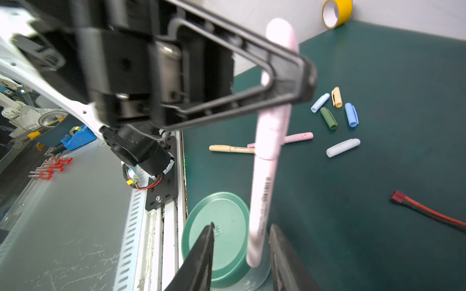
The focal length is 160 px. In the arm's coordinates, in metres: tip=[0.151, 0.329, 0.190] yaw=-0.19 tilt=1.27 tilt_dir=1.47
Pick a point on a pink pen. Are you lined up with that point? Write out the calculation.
Pink pen: at (262, 191)
Spot straight below the gripper: (247, 243)
Offset right in the picture ≈ 0.018 m
Offset up in the picture ≈ 0.015 m
Picture right, in the arm's axes = (cos(yaw), sin(yaw)) = (cos(-0.19), sin(-0.19)) = (0.982, -0.189)
Picture up, in the arm's axes = (-sin(yaw), cos(yaw)) = (0.189, 0.982)
Move = offset right × picture right + offset up × picture up = 0.018 × (0.982, -0.189) + 0.015 × (0.189, 0.982) = (0.021, 0.011) m
Goal = tip + move = (0.151, 0.329) + (0.021, 0.011) = (0.172, 0.340) m
Distance to move = √(0.021² + 0.011²) = 0.024 m
Lined up (within 0.02 m)? 0.024 ≥ 0.02, so no
